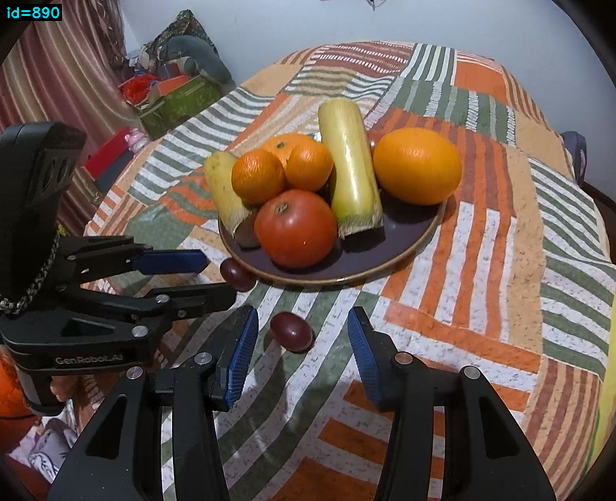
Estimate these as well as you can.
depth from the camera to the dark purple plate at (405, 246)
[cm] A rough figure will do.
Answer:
Around 14cm
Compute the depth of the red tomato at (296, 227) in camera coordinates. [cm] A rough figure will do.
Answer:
Around 13cm
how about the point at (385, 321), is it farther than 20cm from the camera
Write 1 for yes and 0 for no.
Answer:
0
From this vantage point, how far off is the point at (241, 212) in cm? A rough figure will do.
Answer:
Around 16cm
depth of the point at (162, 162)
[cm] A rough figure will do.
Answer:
Around 32cm
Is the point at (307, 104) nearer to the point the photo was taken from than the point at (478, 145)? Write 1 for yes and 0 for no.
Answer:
0
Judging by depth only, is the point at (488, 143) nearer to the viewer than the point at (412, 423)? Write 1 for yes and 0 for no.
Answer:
0
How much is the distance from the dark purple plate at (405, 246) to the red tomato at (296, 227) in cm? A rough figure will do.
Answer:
Around 7cm
